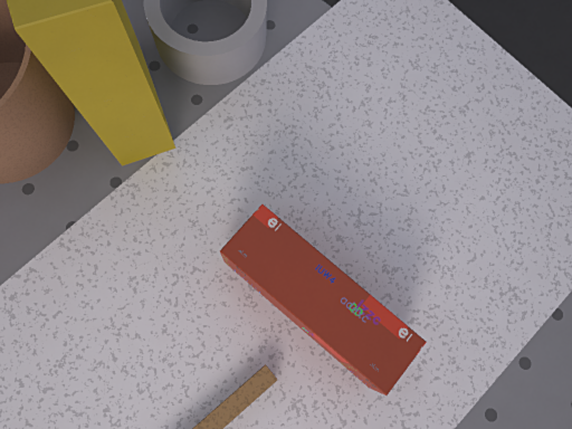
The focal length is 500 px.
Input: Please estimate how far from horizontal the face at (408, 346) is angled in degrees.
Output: Roughly 0°.
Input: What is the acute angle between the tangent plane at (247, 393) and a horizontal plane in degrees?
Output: Roughly 0°.
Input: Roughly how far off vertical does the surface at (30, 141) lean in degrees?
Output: Roughly 5°.
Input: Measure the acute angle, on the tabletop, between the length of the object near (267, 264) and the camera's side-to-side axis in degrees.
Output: Roughly 40°.
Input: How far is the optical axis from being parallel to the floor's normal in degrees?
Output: Roughly 14°.
